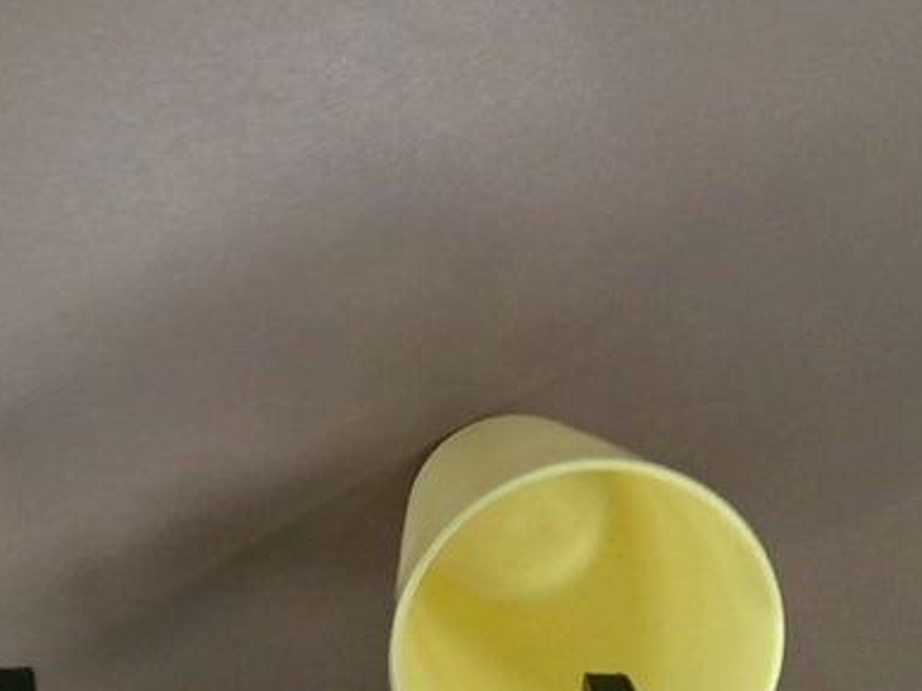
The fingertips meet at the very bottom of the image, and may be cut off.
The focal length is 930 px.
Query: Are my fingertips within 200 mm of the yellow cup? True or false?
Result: True.
